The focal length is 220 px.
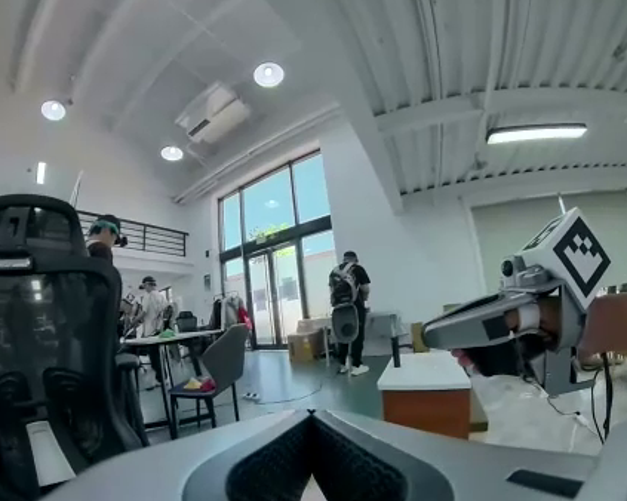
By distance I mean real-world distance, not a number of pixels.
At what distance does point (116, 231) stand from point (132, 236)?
4594 millimetres

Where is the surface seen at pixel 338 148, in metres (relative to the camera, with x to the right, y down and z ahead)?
(0.491, -2.042, 4.428)

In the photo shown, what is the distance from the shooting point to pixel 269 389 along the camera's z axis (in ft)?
7.015

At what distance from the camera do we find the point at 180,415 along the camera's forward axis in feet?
4.508

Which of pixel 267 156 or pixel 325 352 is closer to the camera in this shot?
pixel 325 352

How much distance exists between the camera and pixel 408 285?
3417 mm

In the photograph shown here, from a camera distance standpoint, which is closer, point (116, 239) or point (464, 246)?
point (116, 239)

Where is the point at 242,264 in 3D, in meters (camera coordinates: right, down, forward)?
(-1.758, 0.315, 5.413)

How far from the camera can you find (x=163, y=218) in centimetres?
555.7

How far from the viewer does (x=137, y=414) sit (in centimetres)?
55.0

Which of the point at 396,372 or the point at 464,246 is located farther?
the point at 464,246

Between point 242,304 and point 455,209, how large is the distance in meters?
4.703

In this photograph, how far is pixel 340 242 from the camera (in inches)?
159.86

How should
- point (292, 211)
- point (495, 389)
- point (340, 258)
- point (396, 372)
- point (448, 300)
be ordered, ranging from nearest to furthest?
point (396, 372), point (495, 389), point (448, 300), point (340, 258), point (292, 211)

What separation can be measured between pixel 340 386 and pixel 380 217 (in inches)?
111.11

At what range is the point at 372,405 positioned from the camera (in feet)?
5.018

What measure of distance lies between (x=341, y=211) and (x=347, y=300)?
6.784 feet

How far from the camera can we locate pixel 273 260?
16.603ft

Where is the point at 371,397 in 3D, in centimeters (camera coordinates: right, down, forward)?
(52.9, 130.4, 167.9)

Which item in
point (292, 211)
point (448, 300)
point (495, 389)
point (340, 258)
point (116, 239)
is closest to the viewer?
point (116, 239)

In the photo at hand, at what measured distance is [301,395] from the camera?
6.270 feet

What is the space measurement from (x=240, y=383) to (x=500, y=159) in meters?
4.655

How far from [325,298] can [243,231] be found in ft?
9.003
